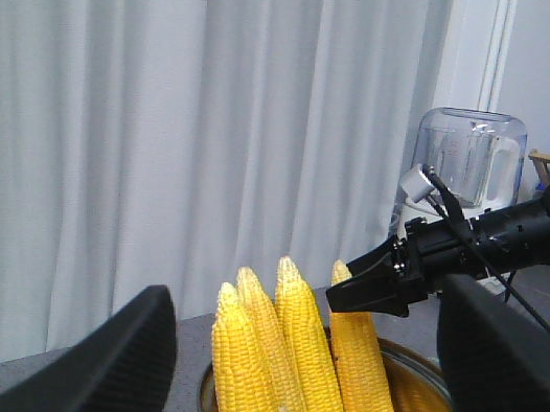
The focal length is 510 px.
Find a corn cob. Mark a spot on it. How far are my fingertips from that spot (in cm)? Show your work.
Where the fingertips would meet: pixel (304, 315), depth ≈ 12.0 cm
Corn cob: pixel (356, 350), depth ≈ 49.0 cm
Ahead = object depth - fingertip depth = 49.0 - 12.0 = 37.0 cm
Right of the fingertips ≈ 5.0 cm
Down from the fingertips ≈ 12.5 cm
Straight-line distance = sqrt(ahead^2 + right^2 + down^2) = sqrt(37.0^2 + 5.0^2 + 12.5^2) = 39.4 cm
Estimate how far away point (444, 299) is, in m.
0.112
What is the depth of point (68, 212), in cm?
65.1
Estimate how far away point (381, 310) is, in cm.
46.4
